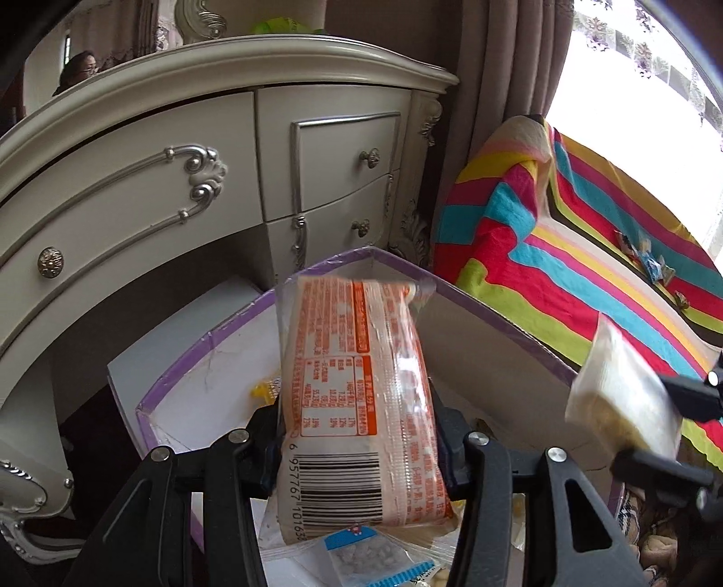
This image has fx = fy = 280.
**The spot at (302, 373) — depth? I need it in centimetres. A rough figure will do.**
Around 9 centimetres.

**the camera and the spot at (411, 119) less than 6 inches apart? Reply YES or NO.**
NO.

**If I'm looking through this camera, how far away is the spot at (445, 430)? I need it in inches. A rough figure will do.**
Around 3 inches.

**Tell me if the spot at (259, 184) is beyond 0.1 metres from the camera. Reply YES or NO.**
YES.

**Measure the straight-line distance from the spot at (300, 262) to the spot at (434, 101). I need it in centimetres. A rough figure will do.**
Around 35 centimetres.

